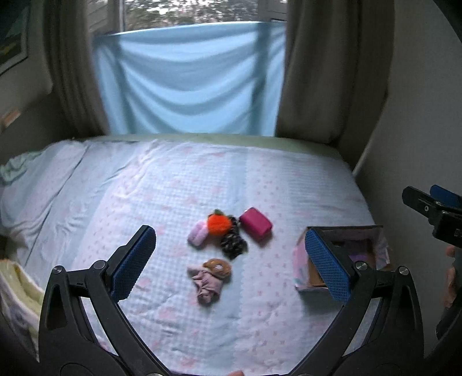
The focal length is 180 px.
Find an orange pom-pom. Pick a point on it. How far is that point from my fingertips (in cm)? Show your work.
Where the fingertips would meet: at (230, 224), depth ≈ 13.1 cm
Orange pom-pom: at (219, 224), depth ≈ 51.8 cm
Ahead = object depth - fingertip depth = 51.8 - 13.1 = 38.7 cm
Right of the fingertips ≈ -3.3 cm
Down from the fingertips ≈ 10.2 cm
Straight-line distance = sqrt(ahead^2 + right^2 + down^2) = sqrt(38.7^2 + (-3.3)^2 + 10.2^2) = 40.2 cm
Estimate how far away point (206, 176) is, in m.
0.730
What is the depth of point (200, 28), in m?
0.722
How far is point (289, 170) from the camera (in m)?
0.760
